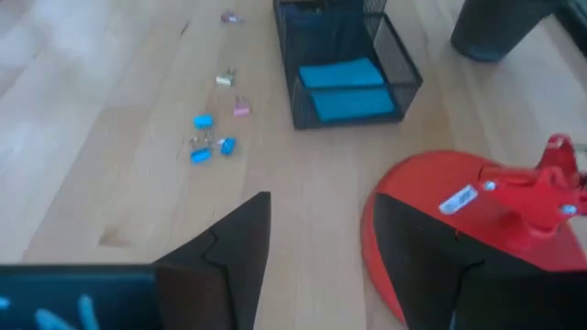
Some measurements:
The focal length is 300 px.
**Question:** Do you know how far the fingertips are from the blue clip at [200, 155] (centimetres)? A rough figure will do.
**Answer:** 17cm.

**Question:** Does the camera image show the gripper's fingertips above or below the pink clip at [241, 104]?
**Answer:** Below.

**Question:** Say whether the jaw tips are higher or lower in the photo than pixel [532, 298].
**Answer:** Higher.

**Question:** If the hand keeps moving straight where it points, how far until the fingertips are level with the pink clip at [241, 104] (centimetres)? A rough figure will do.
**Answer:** 19cm.

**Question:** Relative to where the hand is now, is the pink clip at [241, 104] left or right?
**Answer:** Left.

